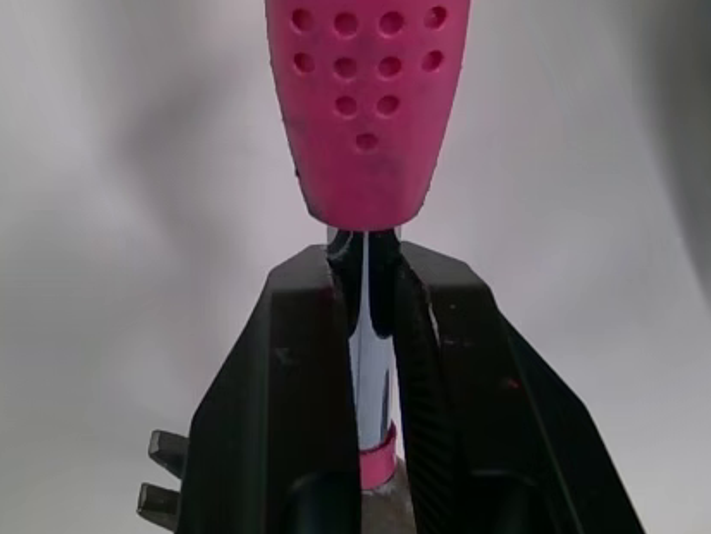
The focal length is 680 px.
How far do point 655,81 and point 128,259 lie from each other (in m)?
0.107

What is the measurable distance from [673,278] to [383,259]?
0.106 m

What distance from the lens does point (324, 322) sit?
2.98 inches

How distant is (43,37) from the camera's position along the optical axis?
0.096 m

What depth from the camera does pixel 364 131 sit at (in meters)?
0.074

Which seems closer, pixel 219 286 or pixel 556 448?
pixel 556 448

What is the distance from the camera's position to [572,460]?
0.210 ft

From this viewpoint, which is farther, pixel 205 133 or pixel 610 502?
pixel 205 133

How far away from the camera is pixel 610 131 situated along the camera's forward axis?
13.8cm

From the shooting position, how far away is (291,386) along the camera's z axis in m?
0.066

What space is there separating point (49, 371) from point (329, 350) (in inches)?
3.12

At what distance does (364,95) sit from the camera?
7.1 cm

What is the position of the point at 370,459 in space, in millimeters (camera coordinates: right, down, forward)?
(2, 30, 107)

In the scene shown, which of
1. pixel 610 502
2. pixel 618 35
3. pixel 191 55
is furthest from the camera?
pixel 618 35

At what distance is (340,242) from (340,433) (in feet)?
0.112

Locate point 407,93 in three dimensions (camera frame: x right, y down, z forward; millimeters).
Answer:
(5, -19, 72)

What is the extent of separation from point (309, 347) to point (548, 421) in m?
0.025

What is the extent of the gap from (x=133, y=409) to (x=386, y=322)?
6.8cm

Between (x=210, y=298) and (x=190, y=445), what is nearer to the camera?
(x=190, y=445)

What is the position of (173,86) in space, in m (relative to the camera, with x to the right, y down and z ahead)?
(-0.030, -0.029, 0.106)

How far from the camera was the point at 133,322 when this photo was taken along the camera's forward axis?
0.417 ft

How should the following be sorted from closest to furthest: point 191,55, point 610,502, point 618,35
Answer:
point 610,502
point 191,55
point 618,35

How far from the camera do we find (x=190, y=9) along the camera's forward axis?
10.1 centimetres
